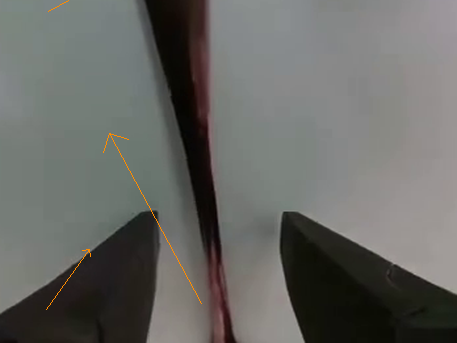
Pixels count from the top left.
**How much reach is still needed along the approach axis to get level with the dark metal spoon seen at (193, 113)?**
About 0.006 meters.

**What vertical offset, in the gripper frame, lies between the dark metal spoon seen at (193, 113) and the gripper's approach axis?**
0.030 meters up in the tool frame.

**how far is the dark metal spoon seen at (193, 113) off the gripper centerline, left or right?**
My estimate is 0.009 meters to the left.

